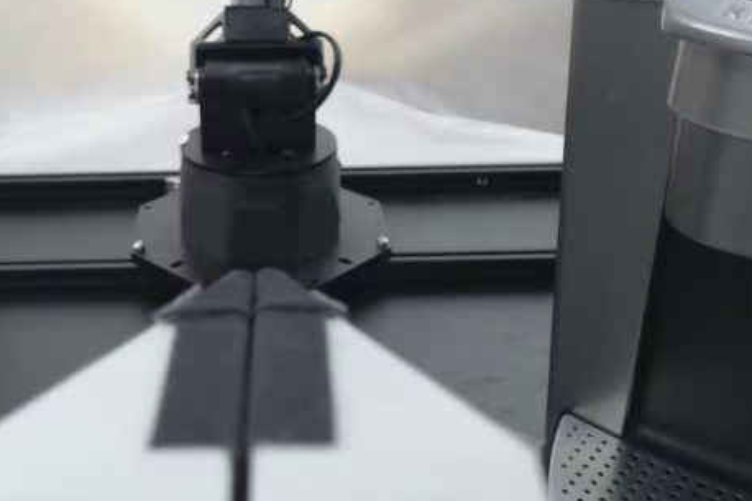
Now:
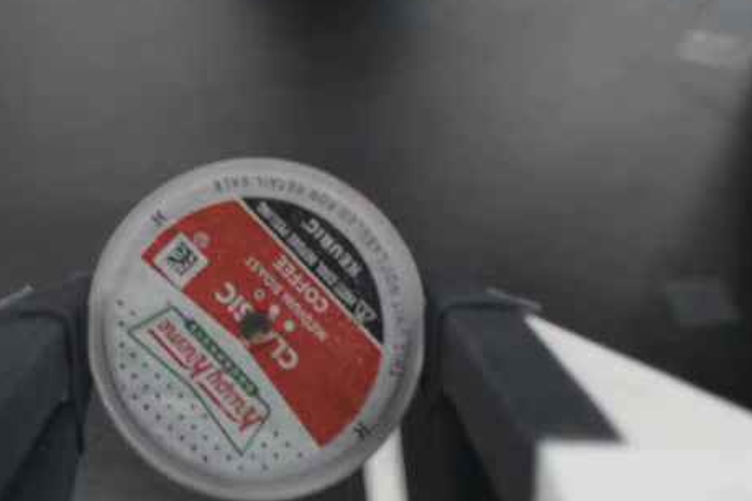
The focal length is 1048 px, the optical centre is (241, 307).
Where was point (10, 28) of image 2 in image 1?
[34, 379]
